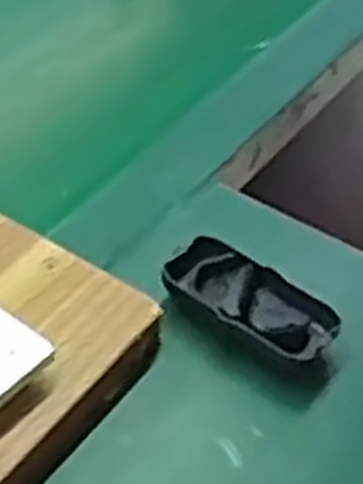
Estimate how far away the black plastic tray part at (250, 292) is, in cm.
64.1
